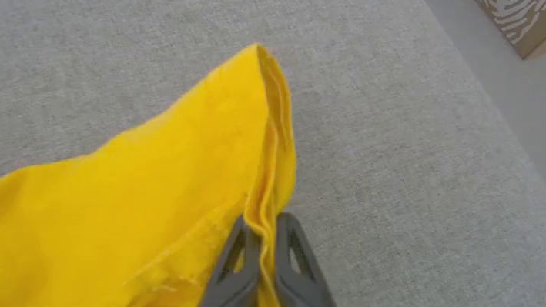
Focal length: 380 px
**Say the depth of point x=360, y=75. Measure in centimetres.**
about 19.5 cm

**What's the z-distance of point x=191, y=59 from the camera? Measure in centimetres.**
about 18.4 cm

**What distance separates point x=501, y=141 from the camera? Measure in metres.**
about 0.194 m

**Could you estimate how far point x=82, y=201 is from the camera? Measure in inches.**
about 5.5 in

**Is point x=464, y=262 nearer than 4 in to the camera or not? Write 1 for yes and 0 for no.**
0

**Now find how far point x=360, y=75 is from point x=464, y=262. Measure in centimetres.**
about 10.1 cm

